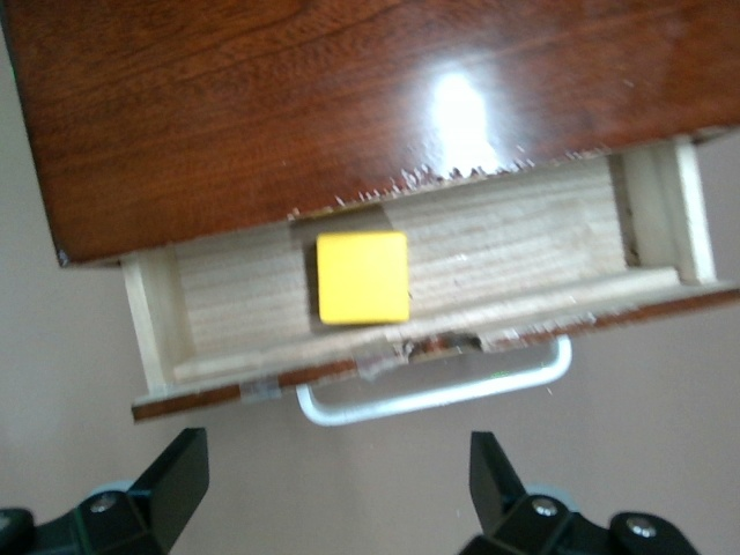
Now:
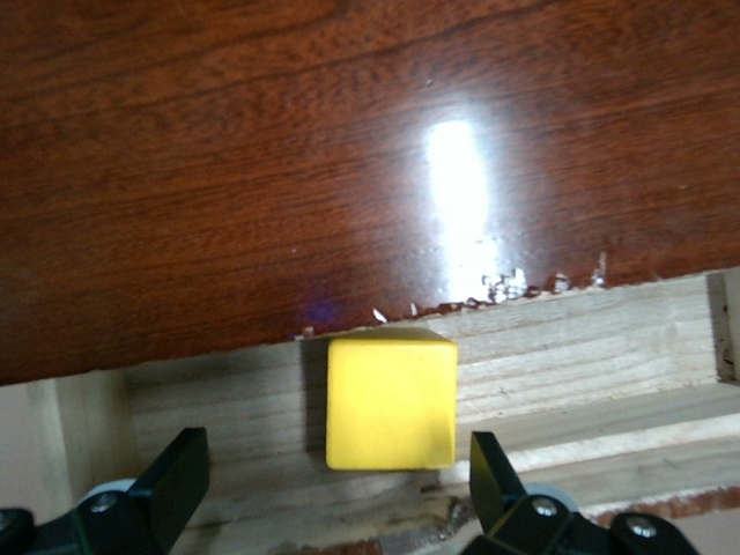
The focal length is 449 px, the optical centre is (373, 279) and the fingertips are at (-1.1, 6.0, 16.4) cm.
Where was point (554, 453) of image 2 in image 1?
[484, 312]
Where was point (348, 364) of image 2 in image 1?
[331, 250]
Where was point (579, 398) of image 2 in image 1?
[516, 286]
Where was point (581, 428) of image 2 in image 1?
[506, 297]
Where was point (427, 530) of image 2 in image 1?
[386, 353]
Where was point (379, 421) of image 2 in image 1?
[354, 288]
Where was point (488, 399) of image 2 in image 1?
[445, 289]
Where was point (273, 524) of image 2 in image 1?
[286, 362]
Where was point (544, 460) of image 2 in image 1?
[477, 317]
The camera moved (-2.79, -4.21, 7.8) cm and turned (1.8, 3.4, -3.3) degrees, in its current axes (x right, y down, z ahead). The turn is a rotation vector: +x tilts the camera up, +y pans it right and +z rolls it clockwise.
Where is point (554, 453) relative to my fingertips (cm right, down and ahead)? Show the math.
Match in image 1: (484, 312)
Lens distortion: small
Corrected for the turn = (484, 312) rotated by (-1.8, -3.4, 3.3) degrees = (454, 331)
Shift in y = 331 − 453 = -122 px
Pixels from centre = 331 − 279 = 52 px
Depth = (focal length × move down − pixels from centre × move ahead) / shift = (449 × (-4.21) − 52 × 7.8) / (-122) = (-1890.29 − 405.6) / (-122) = -2295.89 / (-122) = 18.8 cm
Right of the camera = (x − centre x) × depth / focal length = (554 − 373) × 18.8 / 449 = 7.6 cm
Down from the camera = (y − centre y) × depth / focal length = (453 − 279) × 18.8 / 449 = 7.3 cm
Offset = (right, down, depth) − fingertips = (7.6, 7.3, 18.8) − (-1.1, 6.0, 16.4) = (8.7, 1.3, 2.4) cm
Would the fingertips close on that exact spot? no
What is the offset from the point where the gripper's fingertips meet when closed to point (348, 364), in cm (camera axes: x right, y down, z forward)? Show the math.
Match in image 1: (331, 250)
Lens distortion: small
Corrected for the turn = (331, 250) rotated by (-1.8, -3.4, 3.3) degrees = (305, 261)
Shift in y = 261 − 364 = -103 px
Pixels from centre = 261 − 279 = -18 px
Depth = (focal length × move down − pixels from centre × move ahead) / shift = (449 × (-4.21) − (-18) × 7.8) / (-103) = (-1890.29 − (-140.4)) / (-103) = -1749.89 / (-103) = 17.0 cm
Right of the camera = (x − centre x) × depth / focal length = (348 − 373) × 17.0 / 449 = -0.9 cm
Down from the camera = (y − centre y) × depth / focal length = (364 − 279) × 17.0 / 449 = 3.2 cm
Offset = (right, down, depth) − fingertips = (-0.9, 3.2, 17.0) − (-1.1, 6.0, 16.4) = (0.2, -2.8, 0.6) cm
Would the fingertips close on that exact spot? no
